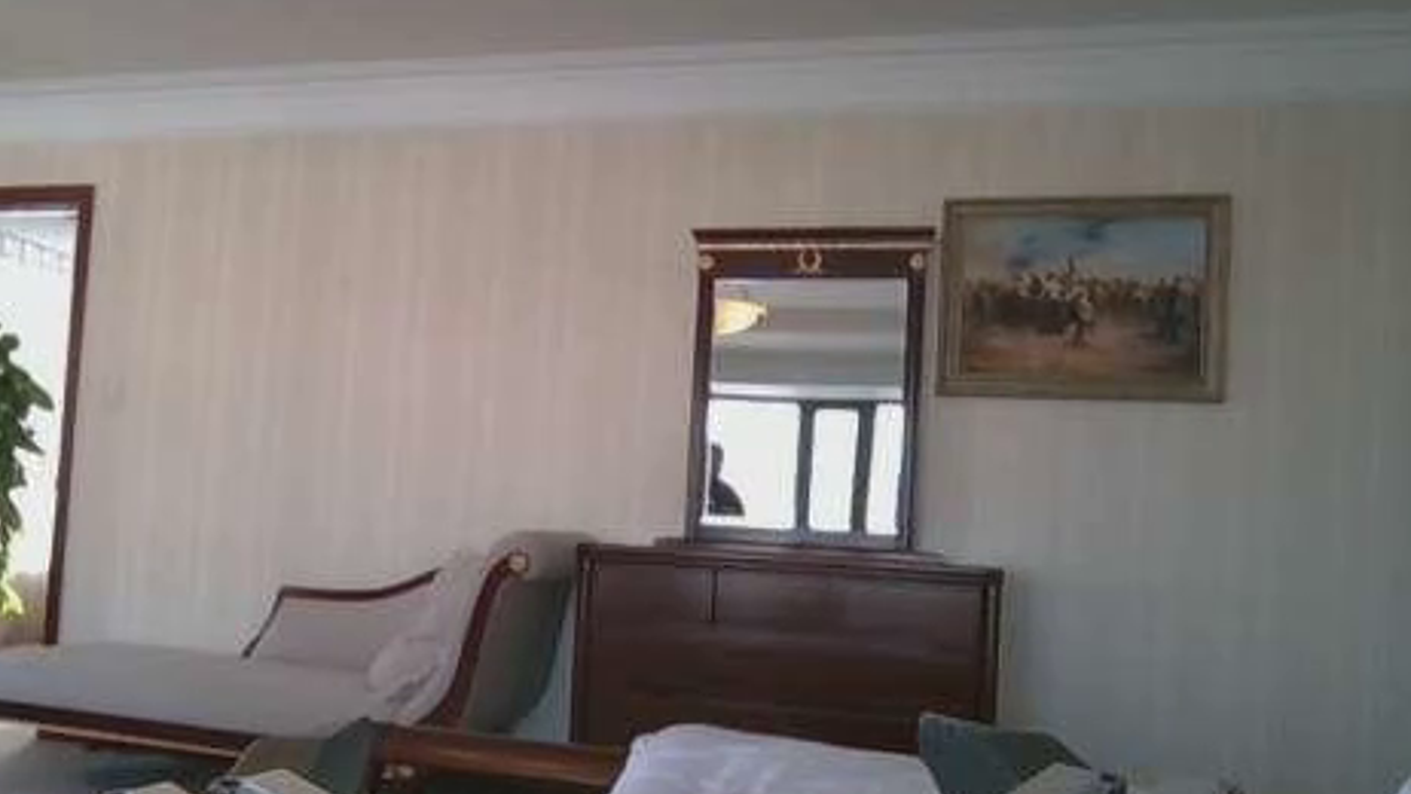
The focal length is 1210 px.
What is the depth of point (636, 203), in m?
3.930
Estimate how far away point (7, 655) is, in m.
3.748
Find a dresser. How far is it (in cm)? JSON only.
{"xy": [810, 645], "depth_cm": 323.2}
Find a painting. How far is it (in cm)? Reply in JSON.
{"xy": [1076, 297], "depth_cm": 354.4}
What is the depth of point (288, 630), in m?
4.041
